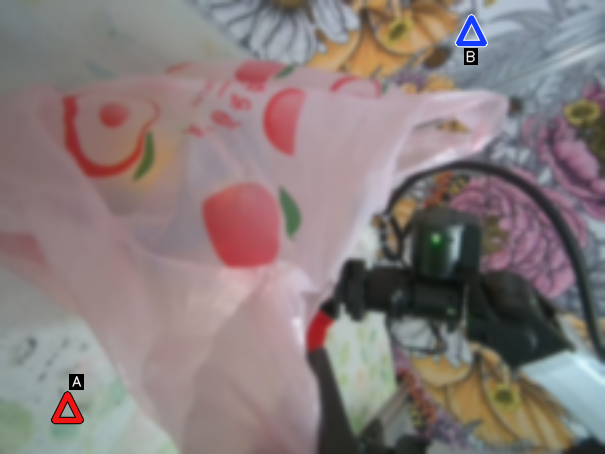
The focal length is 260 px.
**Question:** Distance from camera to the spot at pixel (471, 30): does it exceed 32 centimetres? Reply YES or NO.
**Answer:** YES

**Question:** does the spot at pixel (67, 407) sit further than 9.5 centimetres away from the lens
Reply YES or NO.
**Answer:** YES

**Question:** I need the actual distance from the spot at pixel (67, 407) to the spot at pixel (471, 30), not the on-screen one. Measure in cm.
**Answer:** Close to 85.0 centimetres.

